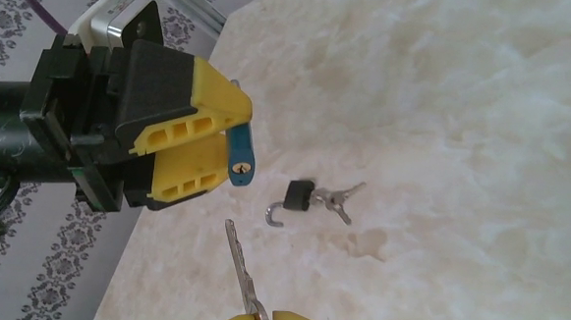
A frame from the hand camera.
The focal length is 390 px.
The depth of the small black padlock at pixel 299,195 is 0.39 metres.
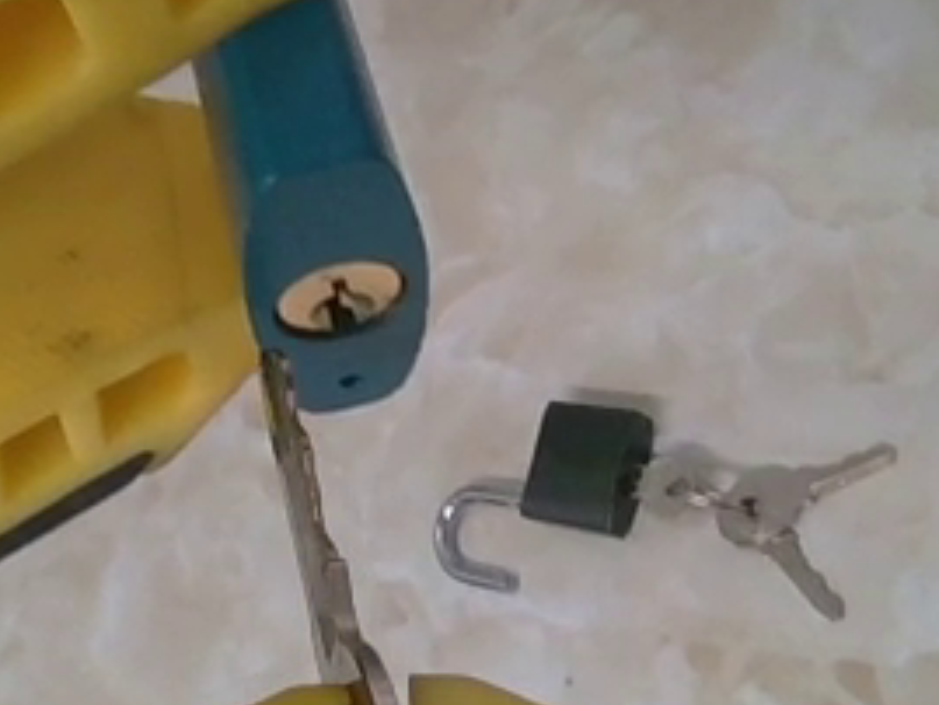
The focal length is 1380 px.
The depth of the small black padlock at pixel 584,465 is 0.35 metres.
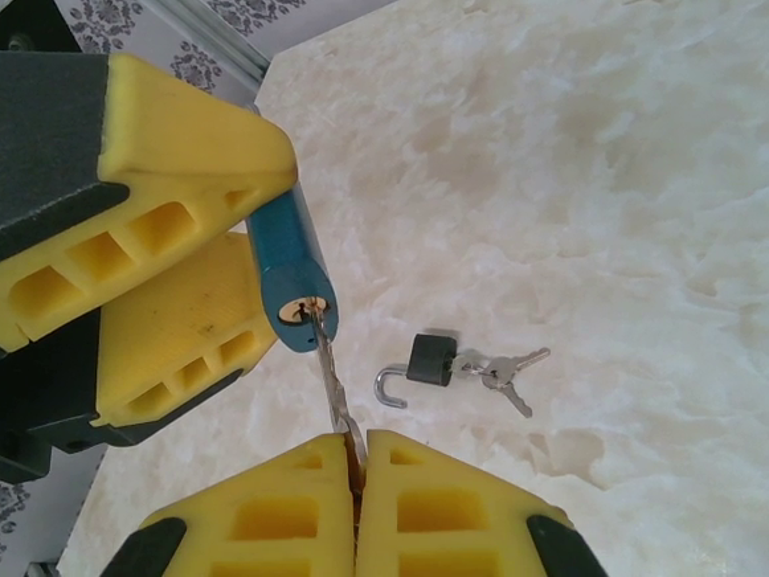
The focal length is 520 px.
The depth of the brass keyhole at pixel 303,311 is 0.11 metres.
